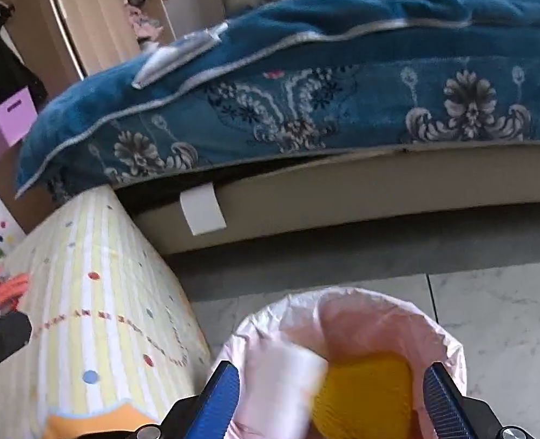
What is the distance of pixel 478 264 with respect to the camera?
64.6cm

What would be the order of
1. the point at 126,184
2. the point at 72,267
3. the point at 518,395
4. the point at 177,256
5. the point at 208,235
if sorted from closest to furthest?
the point at 72,267 < the point at 518,395 < the point at 126,184 < the point at 208,235 < the point at 177,256

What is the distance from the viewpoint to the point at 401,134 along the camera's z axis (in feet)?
1.687

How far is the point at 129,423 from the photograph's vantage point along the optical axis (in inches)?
7.92

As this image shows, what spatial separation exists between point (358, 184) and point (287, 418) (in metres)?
0.440

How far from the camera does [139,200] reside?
70.2 centimetres

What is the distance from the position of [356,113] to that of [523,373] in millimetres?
548

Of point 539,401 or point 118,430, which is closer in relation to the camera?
point 118,430

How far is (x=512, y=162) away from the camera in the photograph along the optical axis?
1.726ft

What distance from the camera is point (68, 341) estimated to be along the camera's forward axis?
0.255 meters

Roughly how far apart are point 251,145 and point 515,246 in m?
0.646

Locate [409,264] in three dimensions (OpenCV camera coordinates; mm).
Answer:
(319, 99, 717)

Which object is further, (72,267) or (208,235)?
(208,235)

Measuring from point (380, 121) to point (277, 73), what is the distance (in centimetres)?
18.1

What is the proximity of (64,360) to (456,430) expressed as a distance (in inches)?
11.67

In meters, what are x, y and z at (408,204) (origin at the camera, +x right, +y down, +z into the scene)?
(0.278, -0.038, 0.641)

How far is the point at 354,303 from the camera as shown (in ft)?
1.222

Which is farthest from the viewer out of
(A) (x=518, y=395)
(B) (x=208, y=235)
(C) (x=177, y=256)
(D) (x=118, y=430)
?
(C) (x=177, y=256)

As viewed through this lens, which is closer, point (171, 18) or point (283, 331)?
point (283, 331)

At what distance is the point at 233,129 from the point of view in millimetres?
558

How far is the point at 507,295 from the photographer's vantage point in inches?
22.05

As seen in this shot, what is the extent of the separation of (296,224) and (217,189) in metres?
0.181

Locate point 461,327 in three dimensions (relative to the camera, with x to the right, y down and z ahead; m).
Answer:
(0.371, 0.203, 0.549)
